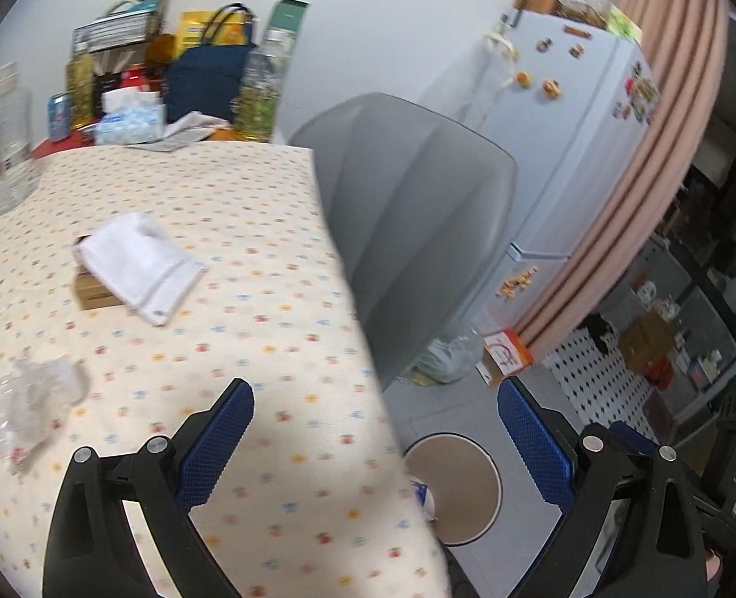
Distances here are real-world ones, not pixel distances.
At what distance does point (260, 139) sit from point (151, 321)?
469 millimetres

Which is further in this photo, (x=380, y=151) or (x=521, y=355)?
(x=521, y=355)

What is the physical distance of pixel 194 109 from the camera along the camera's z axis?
471mm

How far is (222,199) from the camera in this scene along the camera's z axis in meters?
0.347

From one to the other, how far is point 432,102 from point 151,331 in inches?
45.06

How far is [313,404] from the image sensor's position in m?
0.208

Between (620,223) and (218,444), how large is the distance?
1.377 m

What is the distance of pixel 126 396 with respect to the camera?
156 mm

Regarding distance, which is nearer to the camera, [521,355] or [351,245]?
[351,245]

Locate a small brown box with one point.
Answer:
[91, 294]

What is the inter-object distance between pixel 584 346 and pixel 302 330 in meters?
2.185

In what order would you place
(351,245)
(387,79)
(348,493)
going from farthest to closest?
(387,79) > (351,245) > (348,493)

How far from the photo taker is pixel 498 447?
103.7 centimetres

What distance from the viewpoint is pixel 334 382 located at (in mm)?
226

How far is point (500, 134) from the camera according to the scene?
89.7 cm

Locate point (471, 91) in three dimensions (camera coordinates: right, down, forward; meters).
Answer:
(0.396, -0.801, 0.940)

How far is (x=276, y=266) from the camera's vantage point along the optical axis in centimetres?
29.3

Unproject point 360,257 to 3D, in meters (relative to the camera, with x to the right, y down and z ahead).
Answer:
(-0.015, -0.087, 0.650)

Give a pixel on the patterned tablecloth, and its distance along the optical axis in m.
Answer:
(253, 284), 0.269 m

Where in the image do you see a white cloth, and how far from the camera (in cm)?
(139, 259), 19.1 cm
